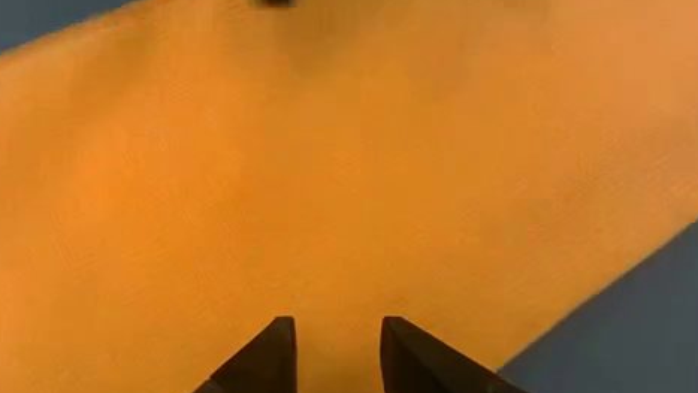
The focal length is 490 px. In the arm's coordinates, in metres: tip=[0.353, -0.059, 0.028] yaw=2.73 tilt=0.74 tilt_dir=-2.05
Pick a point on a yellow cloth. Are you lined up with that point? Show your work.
Yellow cloth: at (416, 150)
Spot straight below the gripper: (325, 359)
Gap right in the picture ≈ 0.027 m
Gap up in the picture ≈ 0.060 m
Picture right, in the arm's axes = (cos(yaw), sin(yaw)) = (cos(2.73), sin(2.73)) = (-0.916, 0.400)
Picture up, in the arm's axes = (-sin(yaw), cos(yaw)) = (-0.400, -0.916)
Move = gap right × picture right + gap up × picture up = 0.027 × (-0.916, 0.400) + 0.060 × (-0.400, -0.916) = (-0.049, -0.044) m
New position = tip + move = (0.353, -0.059) + (-0.049, -0.044) = (0.304, -0.103) m
Length of the move = √((-0.049)² + (-0.044)²) = 0.066 m
Lined up (within 0.02 m)? 0.066 ≥ 0.02, so no
